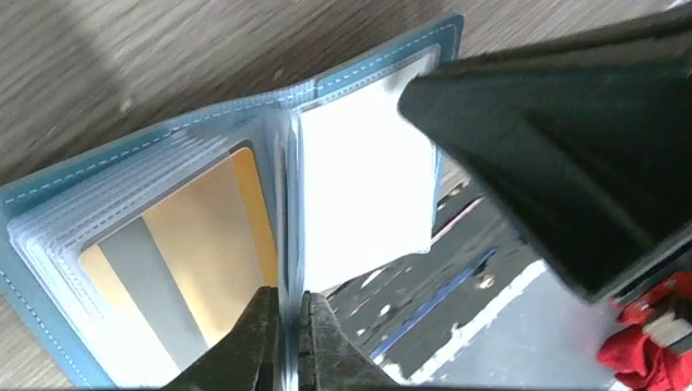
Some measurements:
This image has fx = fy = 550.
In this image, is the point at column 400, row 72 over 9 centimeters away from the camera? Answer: Yes.
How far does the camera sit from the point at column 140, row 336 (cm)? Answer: About 16.6 centimeters.
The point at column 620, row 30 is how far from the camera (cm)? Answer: About 14.3 centimeters.
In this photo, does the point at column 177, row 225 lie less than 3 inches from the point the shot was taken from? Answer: No.
